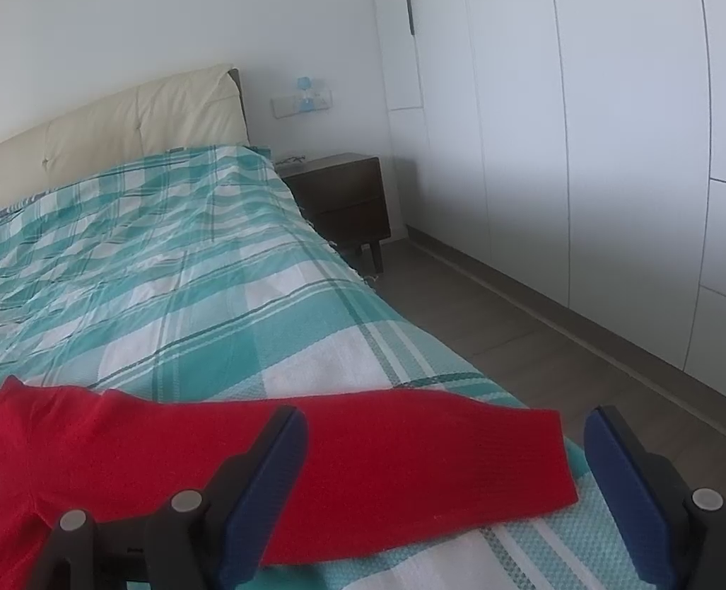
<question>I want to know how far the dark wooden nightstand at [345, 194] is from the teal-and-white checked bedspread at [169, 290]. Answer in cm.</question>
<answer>115.4 centimetres</answer>
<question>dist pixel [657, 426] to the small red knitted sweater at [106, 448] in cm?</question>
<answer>93.2 centimetres</answer>
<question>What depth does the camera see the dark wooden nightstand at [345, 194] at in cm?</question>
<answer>160.0 centimetres</answer>
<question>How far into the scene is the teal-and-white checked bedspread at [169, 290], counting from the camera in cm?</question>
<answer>52.0 centimetres</answer>
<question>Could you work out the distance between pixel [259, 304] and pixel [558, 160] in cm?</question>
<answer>86.0 centimetres</answer>
